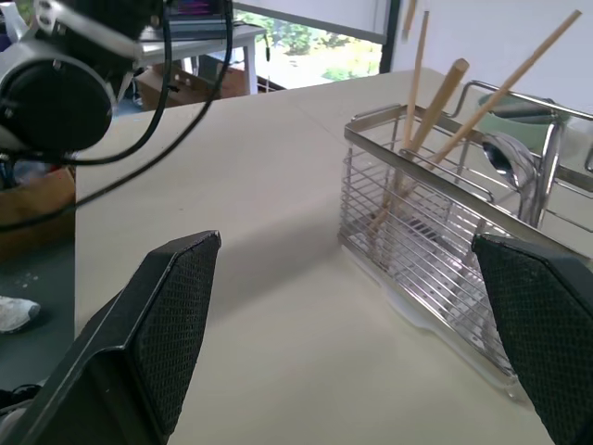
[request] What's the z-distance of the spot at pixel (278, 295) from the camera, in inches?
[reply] Depth: 13 inches.
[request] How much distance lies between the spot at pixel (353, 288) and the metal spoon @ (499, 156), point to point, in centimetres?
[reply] Estimated: 16 centimetres.
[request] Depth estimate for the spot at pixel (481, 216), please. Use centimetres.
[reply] I'd say 21 centimetres.
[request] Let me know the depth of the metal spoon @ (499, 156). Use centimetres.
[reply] The camera is 25 centimetres from the metal spoon @ (499, 156).
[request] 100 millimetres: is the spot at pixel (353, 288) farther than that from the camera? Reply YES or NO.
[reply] YES
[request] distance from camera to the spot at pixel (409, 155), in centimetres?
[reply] Approximately 26 centimetres.
